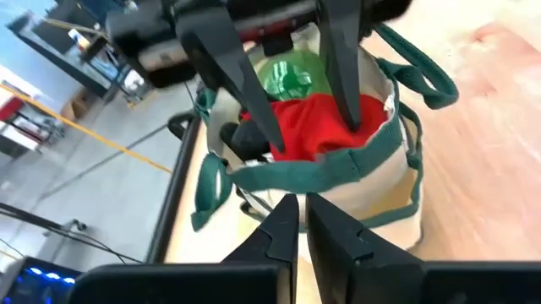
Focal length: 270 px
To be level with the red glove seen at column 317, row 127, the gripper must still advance 5 cm.
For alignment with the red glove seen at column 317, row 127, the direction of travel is right.
